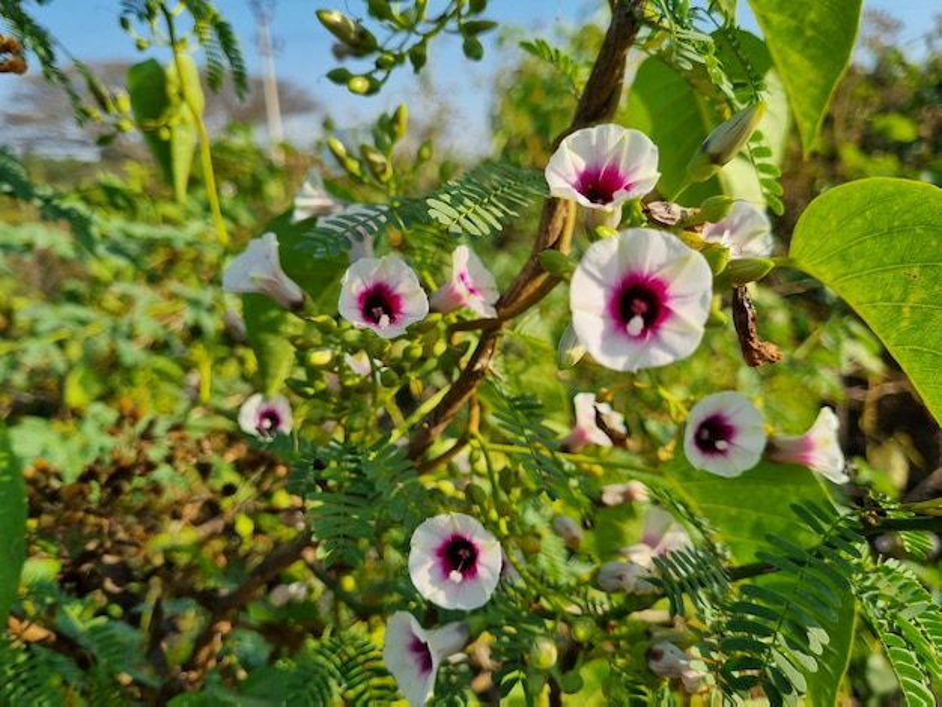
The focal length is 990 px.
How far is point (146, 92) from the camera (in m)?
0.630
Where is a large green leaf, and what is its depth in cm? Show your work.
Position in the image: (750, 533)
Edges: (680, 458), (846, 668)
Span in pixels = √((846 - 680)² + (668 - 458)²) = 268 px
Actual span ≈ 13.0 cm
Distance from the camera = focal length × actual span / span in pixels = 990 × 13.0 / 268 = 48.0 cm
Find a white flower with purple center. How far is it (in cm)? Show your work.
Position in the image: (640, 300)
Edges: (583, 343), (700, 254)
Span in pixels = √((700 - 583)² + (343 - 254)²) = 147 px
Actual span ≈ 5.2 cm
Distance from the camera = focal length × actual span / span in pixels = 990 × 5.2 / 147 = 35.0 cm
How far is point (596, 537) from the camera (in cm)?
53.3
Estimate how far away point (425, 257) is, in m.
0.487
